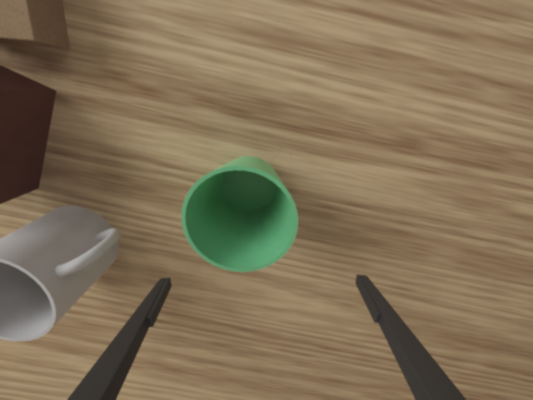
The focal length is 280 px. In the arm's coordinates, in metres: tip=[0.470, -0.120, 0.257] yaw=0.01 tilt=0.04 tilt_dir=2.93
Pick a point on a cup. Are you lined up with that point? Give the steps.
Cup: pixel (240, 216)
Where the gripper would land: (268, 170)
Offset right in the image ≈ -0.029 m
Offset up in the image ≈ -0.045 m
Image right, in the arm's axes = (cos(yaw), sin(yaw)) = (cos(0.01), sin(0.01)) = (1.000, 0.010)
Image up, in the arm's axes = (-sin(yaw), cos(yaw)) = (-0.010, 1.000)
Move = offset right × image right + offset up × image up = -0.029 × (1.000, 0.010) + (-0.045) × (-0.010, 1.000) = (-0.029, -0.045) m
New position = tip + move = (0.470, -0.120) + (-0.029, -0.045) = (0.441, -0.165) m
Length of the move = √((-0.029)² + (-0.045)²) = 0.054 m
Lined up (within 0.02 m)? 0.054 ≥ 0.02, so no
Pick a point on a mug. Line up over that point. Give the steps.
Mug: pixel (47, 267)
Where the gripper would land: (268, 170)
Offset right in the image ≈ -0.183 m
Offset up in the image ≈ -0.060 m
Image right, in the arm's axes = (cos(yaw), sin(yaw)) = (cos(0.01), sin(0.01)) = (1.000, 0.010)
Image up, in the arm's axes = (-sin(yaw), cos(yaw)) = (-0.010, 1.000)
Move = offset right × image right + offset up × image up = -0.183 × (1.000, 0.010) + (-0.060) × (-0.010, 1.000) = (-0.182, -0.062) m
New position = tip + move = (0.470, -0.120) + (-0.182, -0.062) = (0.288, -0.182) m
Length of the move = √((-0.182)² + (-0.062)²) = 0.192 m
Already lined up (within 0.02 m)? 0.192 ≥ 0.02, so no
